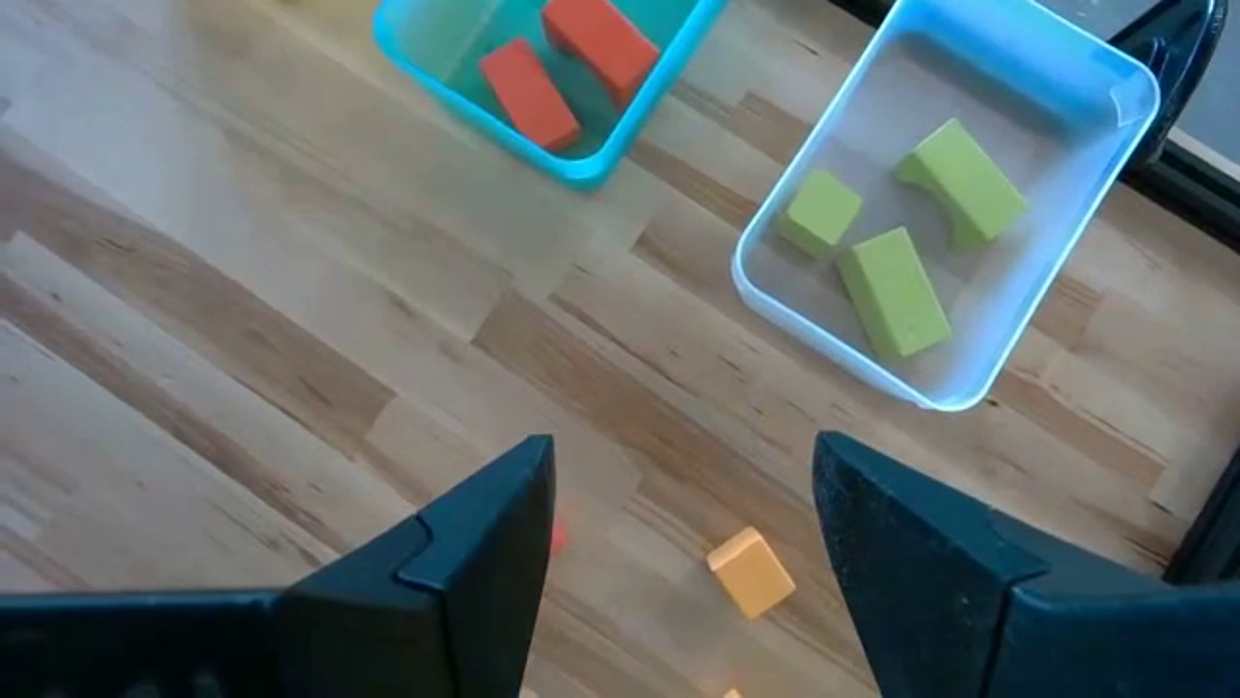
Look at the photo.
If the picture were reflected across its vertical centre line, is the orange block at 531,99 then to the right or left of the light green rectangular bar block at 888,287?
Answer: right
In a y-up frame laid over the photo, is the y component of the offset vector from the orange block at 531,99 toward the light green rectangular bar block at 888,287 positive or negative?
Answer: negative
From the camera's view, does putting your hand on the right side of the light green rectangular bar block at 888,287 and pushing move the light green rectangular bar block at 888,287 toward the orange block at 531,99?
Answer: yes
With a dark bar growing down from the image's top, would the orange block at 531,99 stay uncovered longer than the light green rectangular bar block at 888,287?
Answer: no
